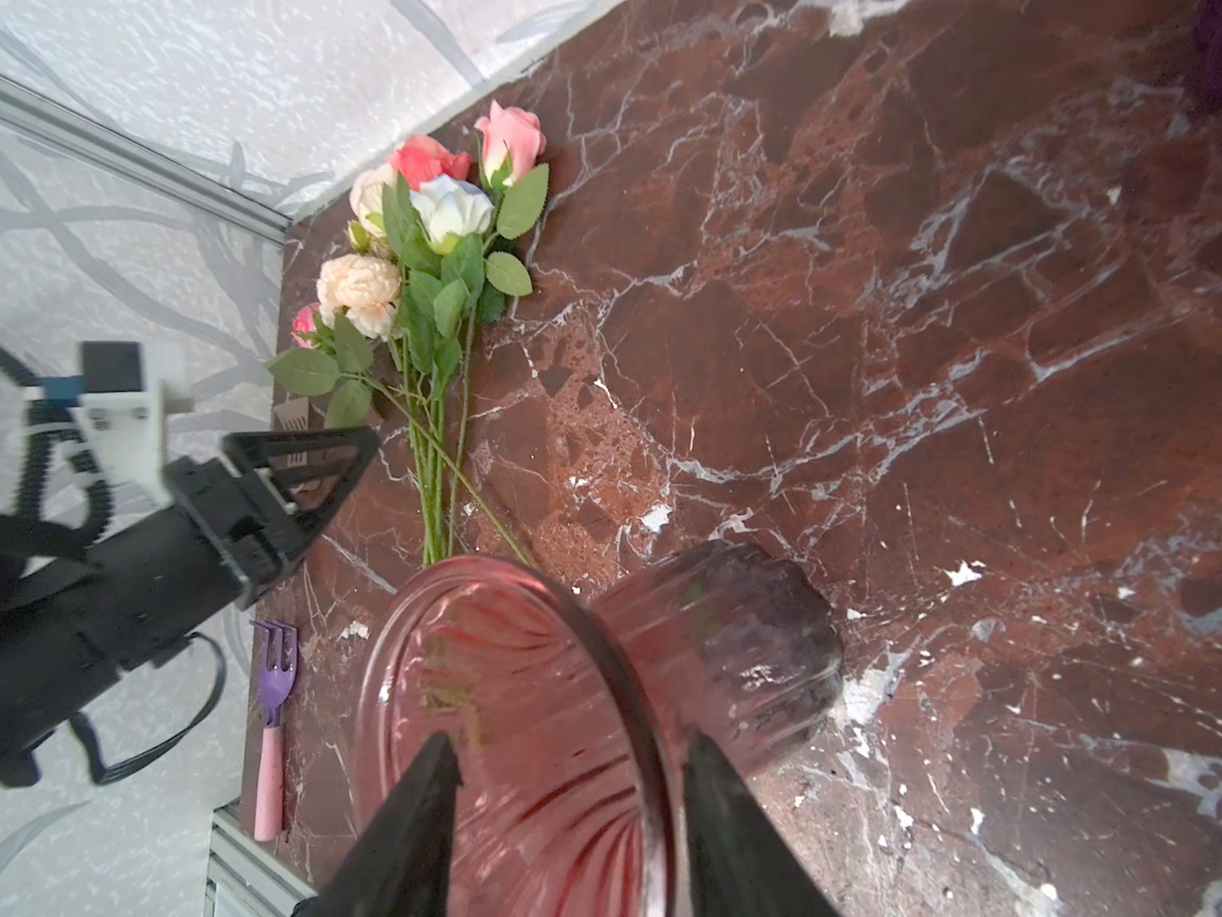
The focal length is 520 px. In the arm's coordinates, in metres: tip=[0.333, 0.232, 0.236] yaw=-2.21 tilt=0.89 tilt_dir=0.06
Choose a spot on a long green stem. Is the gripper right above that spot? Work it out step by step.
Long green stem: pixel (451, 463)
Where the gripper would land: (813, 628)
Gap right in the picture ≈ -0.277 m
Gap up in the picture ≈ 0.107 m
Picture right, in the arm's axes = (cos(yaw), sin(yaw)) = (cos(-2.21), sin(-2.21)) = (-0.597, -0.803)
Picture up, in the arm's axes = (-sin(yaw), cos(yaw)) = (0.803, -0.597)
Move = gap right × picture right + gap up × picture up = -0.277 × (-0.597, -0.803) + 0.107 × (0.803, -0.597) = (0.251, 0.159) m
Goal = tip + move = (0.333, 0.232) + (0.251, 0.159) = (0.584, 0.391) m
Distance to move = √(0.251² + 0.159²) = 0.297 m
Lined up (within 0.02 m)? 0.297 ≥ 0.02, so no
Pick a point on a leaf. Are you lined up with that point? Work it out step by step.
Leaf: pixel (522, 205)
Where the gripper would land: (813, 628)
Gap right in the picture ≈ -0.189 m
Gap up in the picture ≈ 0.291 m
Picture right, in the arm's axes = (cos(yaw), sin(yaw)) = (cos(-2.21), sin(-2.21)) = (-0.597, -0.803)
Picture up, in the arm's axes = (-sin(yaw), cos(yaw)) = (0.803, -0.597)
Move = gap right × picture right + gap up × picture up = -0.189 × (-0.597, -0.803) + 0.291 × (0.803, -0.597) = (0.347, -0.022) m
Goal = tip + move = (0.333, 0.232) + (0.347, -0.022) = (0.680, 0.210) m
Distance to move = √(0.347² + (-0.022)²) = 0.348 m
Lined up (within 0.02 m)? 0.348 ≥ 0.02, so no
